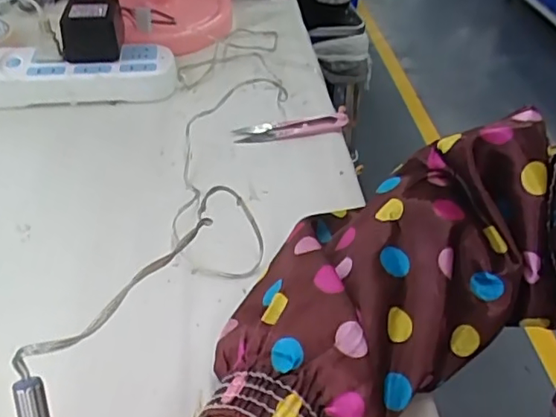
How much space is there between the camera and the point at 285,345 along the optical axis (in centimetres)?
25.4

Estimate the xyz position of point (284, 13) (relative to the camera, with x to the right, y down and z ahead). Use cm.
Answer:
(0.9, -24.9, 71.5)

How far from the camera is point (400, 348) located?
0.912 ft

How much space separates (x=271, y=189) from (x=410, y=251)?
0.168 metres

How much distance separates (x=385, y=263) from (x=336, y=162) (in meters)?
0.178

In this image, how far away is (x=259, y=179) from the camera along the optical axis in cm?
44.4

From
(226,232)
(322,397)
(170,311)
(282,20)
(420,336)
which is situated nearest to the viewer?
(322,397)

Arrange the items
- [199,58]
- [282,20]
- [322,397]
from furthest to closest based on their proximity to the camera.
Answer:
1. [282,20]
2. [199,58]
3. [322,397]

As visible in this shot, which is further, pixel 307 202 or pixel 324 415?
pixel 307 202

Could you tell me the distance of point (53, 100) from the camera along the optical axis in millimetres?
520

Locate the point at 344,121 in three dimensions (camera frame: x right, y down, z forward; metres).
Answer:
(0.060, -0.079, 0.504)

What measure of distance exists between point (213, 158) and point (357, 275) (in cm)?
21.6

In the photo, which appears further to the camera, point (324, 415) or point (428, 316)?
point (428, 316)

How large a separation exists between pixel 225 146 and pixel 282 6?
0.332m

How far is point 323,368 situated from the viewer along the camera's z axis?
24.6cm

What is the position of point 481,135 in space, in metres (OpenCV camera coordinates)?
(0.109, -0.039, 0.301)

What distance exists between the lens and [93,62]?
53.6cm

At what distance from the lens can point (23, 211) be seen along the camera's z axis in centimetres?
41.6

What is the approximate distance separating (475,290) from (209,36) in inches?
16.54

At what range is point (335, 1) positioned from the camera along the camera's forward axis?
134.7 centimetres

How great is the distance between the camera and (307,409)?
0.239 m

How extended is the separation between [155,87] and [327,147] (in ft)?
0.597

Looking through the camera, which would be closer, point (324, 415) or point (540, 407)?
point (324, 415)
